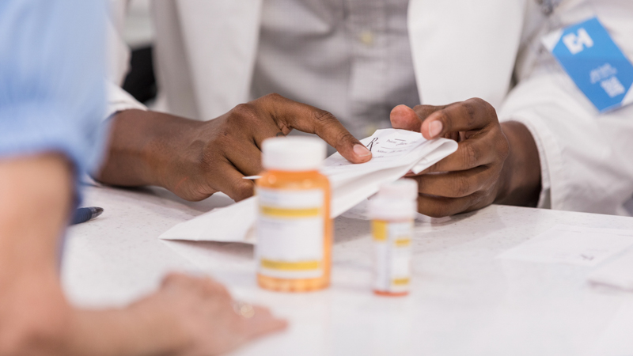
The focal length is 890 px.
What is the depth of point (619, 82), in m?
0.933
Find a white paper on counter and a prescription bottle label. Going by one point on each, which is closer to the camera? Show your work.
White paper on counter: pixel (342, 183), depth: about 65.3 cm
Prescription bottle label: pixel (290, 233), depth: about 54.4 cm
Comparison: 54.4 < 65.3
Closer: prescription bottle label
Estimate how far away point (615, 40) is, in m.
0.976
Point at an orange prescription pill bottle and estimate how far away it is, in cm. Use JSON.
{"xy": [293, 216], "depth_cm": 54.2}
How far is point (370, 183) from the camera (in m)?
0.659
